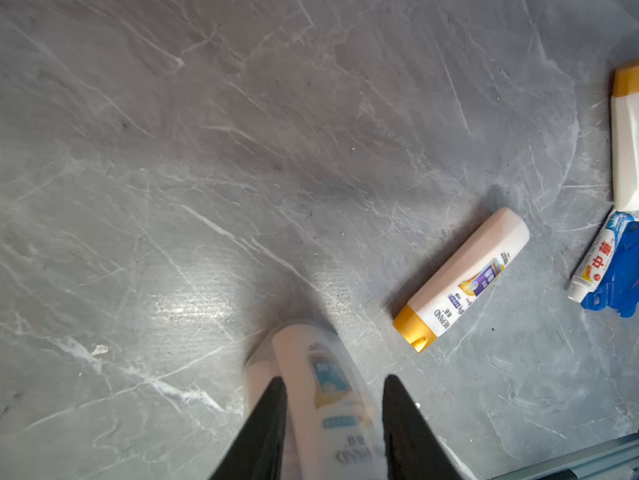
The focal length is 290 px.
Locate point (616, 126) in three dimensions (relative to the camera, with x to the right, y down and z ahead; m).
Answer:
(0.250, -0.089, 0.224)

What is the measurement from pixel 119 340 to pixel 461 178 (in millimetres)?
241

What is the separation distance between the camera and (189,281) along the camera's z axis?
0.174m

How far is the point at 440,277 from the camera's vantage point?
20.8 centimetres

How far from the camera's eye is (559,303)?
287mm

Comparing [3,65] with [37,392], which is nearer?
[3,65]

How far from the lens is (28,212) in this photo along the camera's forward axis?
0.144 metres

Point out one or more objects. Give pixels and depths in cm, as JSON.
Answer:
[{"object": "cup", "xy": [258, 368], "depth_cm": 18.6}]

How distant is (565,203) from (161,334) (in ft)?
1.093

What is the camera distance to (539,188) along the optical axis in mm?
231

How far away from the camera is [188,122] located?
0.149m

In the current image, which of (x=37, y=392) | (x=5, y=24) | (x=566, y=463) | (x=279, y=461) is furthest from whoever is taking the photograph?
(x=566, y=463)

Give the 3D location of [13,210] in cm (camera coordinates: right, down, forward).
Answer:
(-14.2, -1.3, 14.2)

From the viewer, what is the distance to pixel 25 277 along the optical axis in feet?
0.497

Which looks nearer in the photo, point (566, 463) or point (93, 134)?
point (93, 134)

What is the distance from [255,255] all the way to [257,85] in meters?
0.090

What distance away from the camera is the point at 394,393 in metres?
0.086
